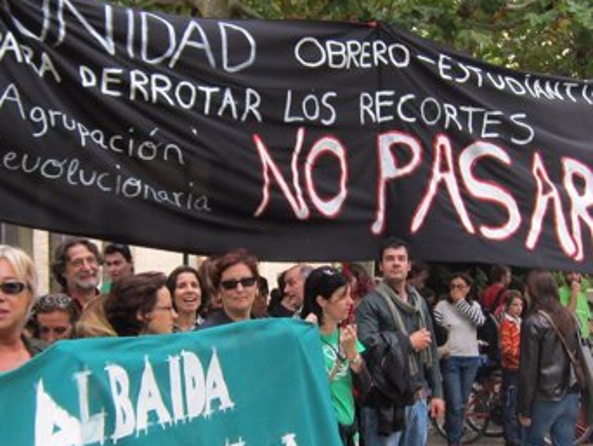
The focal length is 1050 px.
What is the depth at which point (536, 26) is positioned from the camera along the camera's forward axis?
10.0 metres

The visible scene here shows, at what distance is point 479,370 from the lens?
1068 cm

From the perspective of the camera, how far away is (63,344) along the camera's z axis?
3.21 metres

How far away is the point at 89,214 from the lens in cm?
421

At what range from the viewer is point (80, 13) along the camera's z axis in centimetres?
429

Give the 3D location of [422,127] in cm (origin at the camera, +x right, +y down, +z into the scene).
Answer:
(65, -49, 544)

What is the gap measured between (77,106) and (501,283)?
763 centimetres

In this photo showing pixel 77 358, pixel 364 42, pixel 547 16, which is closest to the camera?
pixel 77 358

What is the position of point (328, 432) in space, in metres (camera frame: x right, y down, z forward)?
(0.14, 0.94, 4.66)

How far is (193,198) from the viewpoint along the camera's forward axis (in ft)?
14.9

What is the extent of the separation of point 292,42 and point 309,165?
0.59 meters

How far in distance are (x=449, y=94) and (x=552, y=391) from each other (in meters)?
2.19

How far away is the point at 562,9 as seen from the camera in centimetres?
955

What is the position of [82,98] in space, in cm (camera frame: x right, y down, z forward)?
(-86, -50, 425)

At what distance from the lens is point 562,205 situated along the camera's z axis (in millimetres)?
5761

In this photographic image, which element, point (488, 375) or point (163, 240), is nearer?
point (163, 240)

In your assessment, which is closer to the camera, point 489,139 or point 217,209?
point 217,209

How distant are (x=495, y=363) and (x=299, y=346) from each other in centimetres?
651

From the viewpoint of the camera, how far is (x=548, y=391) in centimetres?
665

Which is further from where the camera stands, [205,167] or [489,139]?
[489,139]

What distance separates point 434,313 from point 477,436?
1766 millimetres

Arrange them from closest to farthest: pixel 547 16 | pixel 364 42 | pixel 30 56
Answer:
pixel 30 56 < pixel 364 42 < pixel 547 16

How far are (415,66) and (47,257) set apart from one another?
544 inches
